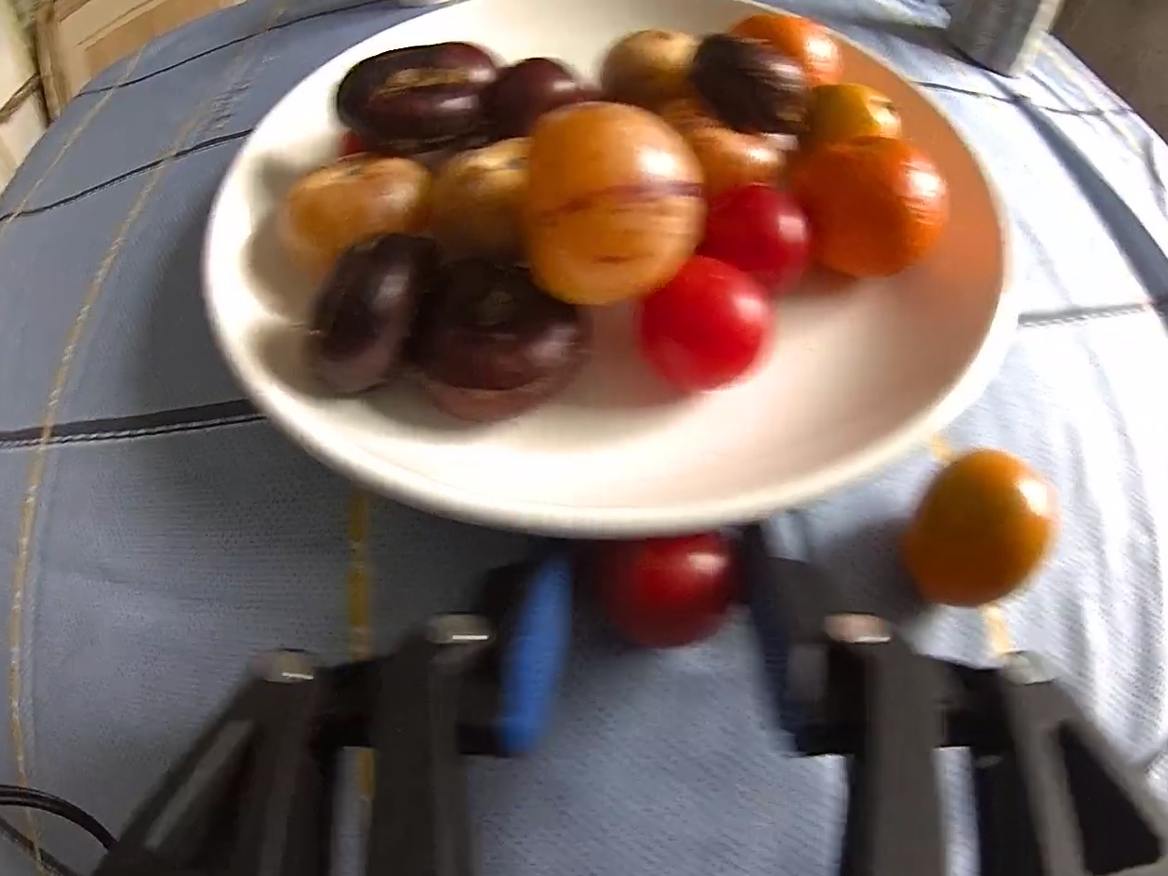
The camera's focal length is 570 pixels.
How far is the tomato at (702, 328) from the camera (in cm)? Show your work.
Actual size ≈ 3.0 cm
Opposite edges: (656, 369), (756, 281)
Size in pixels = √((756 - 656)² + (369 - 281)²) = 133 px
Depth = focal length · actual size / size in pixels = 570 · 3.0 / 133 = 12.9 cm
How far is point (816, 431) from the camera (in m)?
0.127
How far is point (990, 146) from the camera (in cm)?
24.1
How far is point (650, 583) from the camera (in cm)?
10.0
